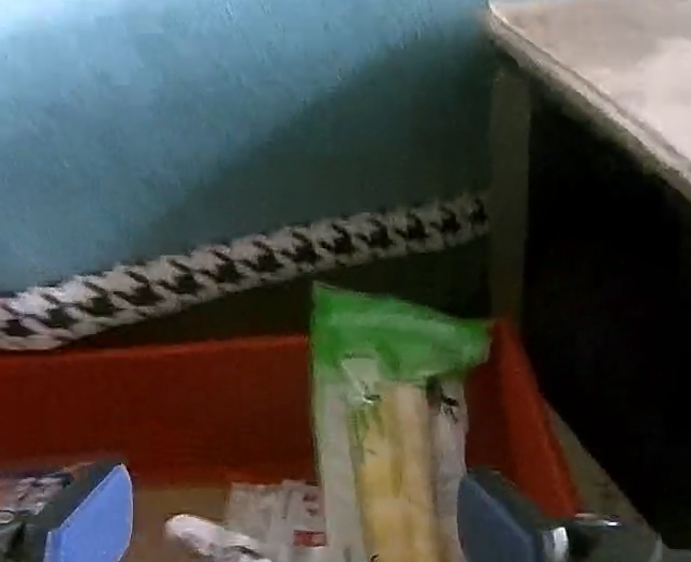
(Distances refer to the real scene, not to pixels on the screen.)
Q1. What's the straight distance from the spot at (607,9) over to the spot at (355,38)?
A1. Around 107 mm.

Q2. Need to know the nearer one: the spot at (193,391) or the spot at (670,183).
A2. That's the spot at (670,183).

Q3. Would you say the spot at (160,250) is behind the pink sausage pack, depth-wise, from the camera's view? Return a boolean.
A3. I don't see any pink sausage pack in this image.

